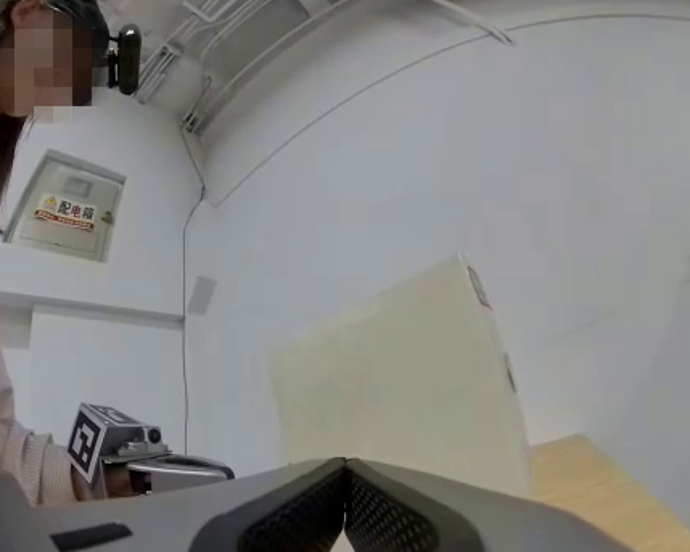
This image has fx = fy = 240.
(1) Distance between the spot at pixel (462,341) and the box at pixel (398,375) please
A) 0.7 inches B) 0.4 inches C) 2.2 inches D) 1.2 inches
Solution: C) 2.2 inches
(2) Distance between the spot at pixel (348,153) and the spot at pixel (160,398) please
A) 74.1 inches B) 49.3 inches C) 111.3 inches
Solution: B) 49.3 inches
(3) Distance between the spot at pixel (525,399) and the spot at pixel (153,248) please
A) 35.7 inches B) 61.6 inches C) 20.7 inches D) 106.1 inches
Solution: B) 61.6 inches
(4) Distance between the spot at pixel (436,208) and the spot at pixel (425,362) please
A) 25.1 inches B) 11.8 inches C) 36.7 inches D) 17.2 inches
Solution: A) 25.1 inches
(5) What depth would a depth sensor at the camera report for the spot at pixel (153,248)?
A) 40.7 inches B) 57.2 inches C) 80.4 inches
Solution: A) 40.7 inches
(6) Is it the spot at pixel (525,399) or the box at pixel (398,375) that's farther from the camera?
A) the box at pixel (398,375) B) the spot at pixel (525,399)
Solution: B) the spot at pixel (525,399)
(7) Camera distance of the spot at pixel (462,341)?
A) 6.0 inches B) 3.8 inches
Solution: A) 6.0 inches
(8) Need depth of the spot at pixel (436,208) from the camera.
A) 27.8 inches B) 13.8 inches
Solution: A) 27.8 inches
